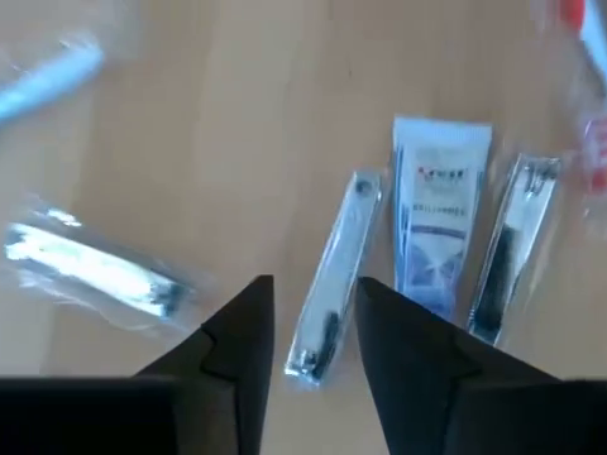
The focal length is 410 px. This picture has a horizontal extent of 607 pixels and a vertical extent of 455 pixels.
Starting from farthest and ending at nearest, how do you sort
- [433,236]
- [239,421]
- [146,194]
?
[146,194] > [433,236] > [239,421]

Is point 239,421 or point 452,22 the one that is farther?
point 452,22

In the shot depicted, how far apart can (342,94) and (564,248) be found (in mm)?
105

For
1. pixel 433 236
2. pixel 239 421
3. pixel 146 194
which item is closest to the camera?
pixel 239 421

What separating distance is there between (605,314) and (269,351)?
13.6cm

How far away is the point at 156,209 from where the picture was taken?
0.545ft

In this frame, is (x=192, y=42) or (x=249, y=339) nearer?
(x=249, y=339)

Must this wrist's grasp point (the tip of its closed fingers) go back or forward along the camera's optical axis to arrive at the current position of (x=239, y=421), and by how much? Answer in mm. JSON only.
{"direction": "back", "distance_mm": 47}

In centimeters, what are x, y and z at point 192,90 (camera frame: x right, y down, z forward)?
(-4.7, -5.8, 17.0)

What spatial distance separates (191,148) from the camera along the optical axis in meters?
0.168

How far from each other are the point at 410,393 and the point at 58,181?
6.41 inches

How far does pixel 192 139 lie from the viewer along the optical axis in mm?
168

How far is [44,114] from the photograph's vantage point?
17.1 cm

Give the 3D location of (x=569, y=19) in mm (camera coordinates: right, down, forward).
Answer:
(106, -83, 168)

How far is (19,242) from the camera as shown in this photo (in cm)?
16.6

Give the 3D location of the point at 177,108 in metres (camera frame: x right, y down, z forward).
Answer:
(-0.053, -0.050, 0.170)

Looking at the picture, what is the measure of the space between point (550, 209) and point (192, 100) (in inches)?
5.88

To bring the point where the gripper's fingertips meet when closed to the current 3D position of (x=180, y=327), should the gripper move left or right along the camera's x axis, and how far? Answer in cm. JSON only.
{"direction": "left", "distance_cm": 5.4}

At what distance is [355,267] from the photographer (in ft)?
0.531

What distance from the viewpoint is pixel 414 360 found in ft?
0.237

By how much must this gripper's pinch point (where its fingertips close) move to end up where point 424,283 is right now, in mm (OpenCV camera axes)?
(37, 1, 33)

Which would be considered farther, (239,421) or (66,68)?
(66,68)

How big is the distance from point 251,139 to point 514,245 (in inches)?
4.29

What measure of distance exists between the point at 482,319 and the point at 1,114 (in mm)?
211

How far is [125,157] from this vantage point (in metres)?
0.168

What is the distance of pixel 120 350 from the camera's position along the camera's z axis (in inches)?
6.35

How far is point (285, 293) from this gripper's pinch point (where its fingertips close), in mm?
54
